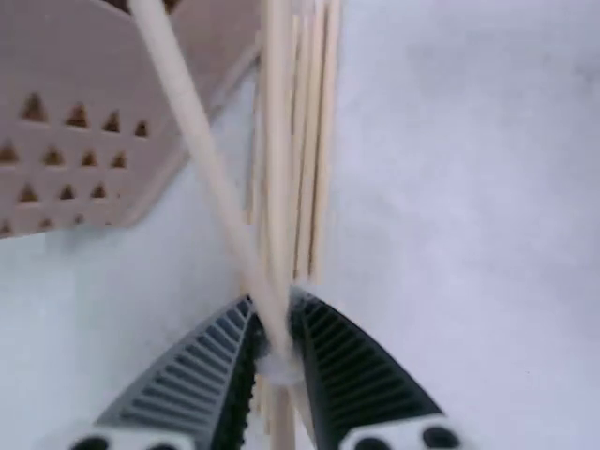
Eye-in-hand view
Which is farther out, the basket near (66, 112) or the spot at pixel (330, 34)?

The spot at pixel (330, 34).

